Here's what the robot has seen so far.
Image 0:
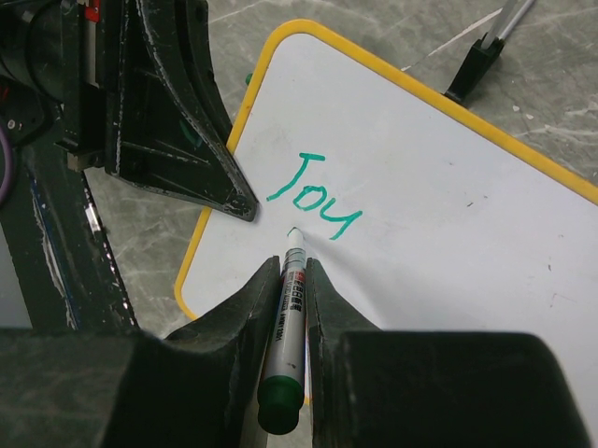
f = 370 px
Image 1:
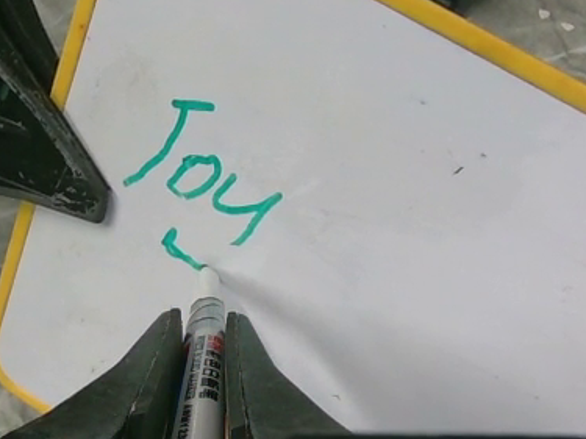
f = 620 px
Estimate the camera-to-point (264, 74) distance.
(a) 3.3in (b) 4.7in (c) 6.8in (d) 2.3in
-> c
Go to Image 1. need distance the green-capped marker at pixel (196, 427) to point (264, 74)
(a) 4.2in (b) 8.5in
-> a
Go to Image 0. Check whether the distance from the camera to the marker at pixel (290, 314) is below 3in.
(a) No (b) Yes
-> a
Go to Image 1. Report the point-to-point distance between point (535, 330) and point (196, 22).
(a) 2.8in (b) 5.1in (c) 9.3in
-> b
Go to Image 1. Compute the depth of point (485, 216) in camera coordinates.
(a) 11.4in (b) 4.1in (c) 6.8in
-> c
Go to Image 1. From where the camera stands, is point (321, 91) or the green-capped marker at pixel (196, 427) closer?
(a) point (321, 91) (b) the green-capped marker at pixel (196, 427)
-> b
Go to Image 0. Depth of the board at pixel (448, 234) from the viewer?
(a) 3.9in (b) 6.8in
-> b
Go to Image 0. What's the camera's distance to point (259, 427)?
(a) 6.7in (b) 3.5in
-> b
